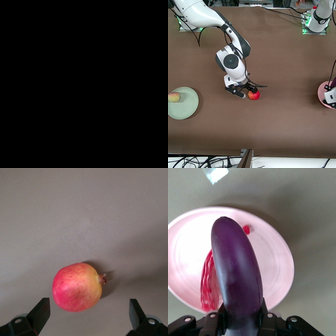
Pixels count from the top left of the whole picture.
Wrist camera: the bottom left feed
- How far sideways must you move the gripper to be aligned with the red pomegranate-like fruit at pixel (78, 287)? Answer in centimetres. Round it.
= left: 2
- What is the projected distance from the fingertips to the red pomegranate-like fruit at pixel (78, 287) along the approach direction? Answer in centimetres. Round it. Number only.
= 2
